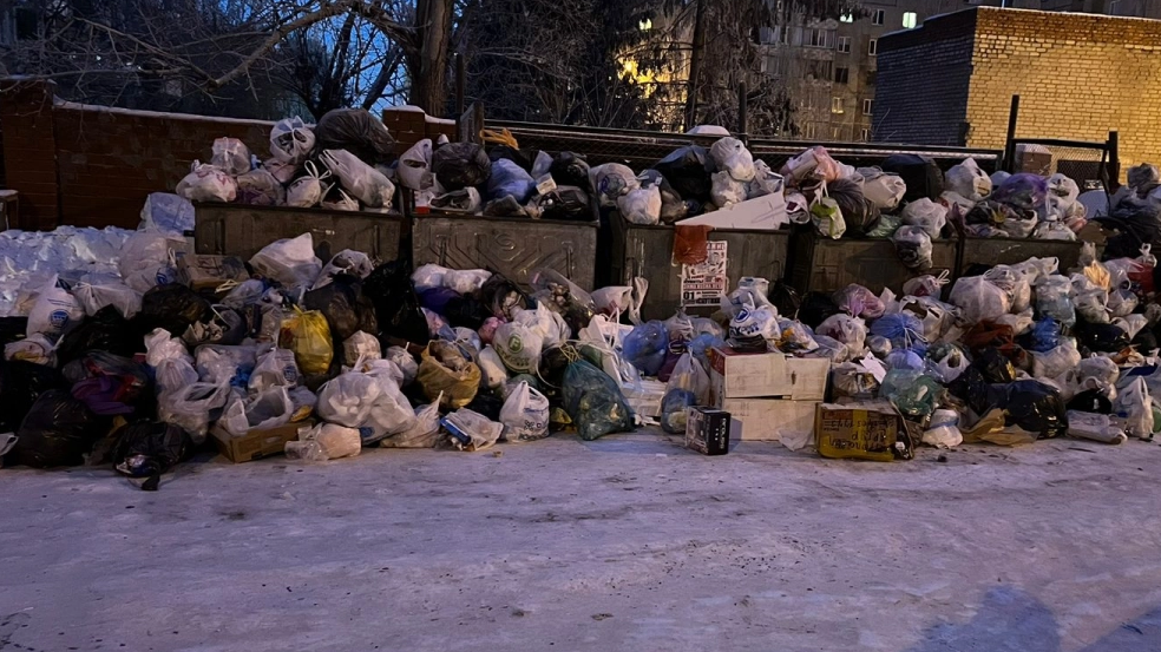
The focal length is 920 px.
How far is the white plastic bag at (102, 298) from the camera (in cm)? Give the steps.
Endpoints: (73, 292), (141, 297)
True span ≈ 40.3 cm
Span in pixels = sqrt((141 - 73)^2 + (297 - 292)^2) = 68 px
Depth = focal length * true span / span in pixels = 920 * 40.3 / 68 = 545.2 cm
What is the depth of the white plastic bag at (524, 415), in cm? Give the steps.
Endpoints: (523, 380), (523, 441)
True span ≈ 36.5 cm
Span in pixels = 441 - 380 = 61 px
Depth = focal length * true span / span in pixels = 920 * 36.5 / 61 = 550.5 cm
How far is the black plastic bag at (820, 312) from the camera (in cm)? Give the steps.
Endpoints: (798, 310), (838, 310)
True span ≈ 31.1 cm
Span in pixels = 838 - 798 = 40 px
Depth = focal length * true span / span in pixels = 920 * 31.1 / 40 = 715.3 cm
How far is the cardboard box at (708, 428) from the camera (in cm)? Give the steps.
Endpoints: (708, 407), (708, 455)
True span ≈ 27.3 cm
Span in pixels = 455 - 407 = 48 px
Depth = focal length * true span / span in pixels = 920 * 27.3 / 48 = 523.2 cm
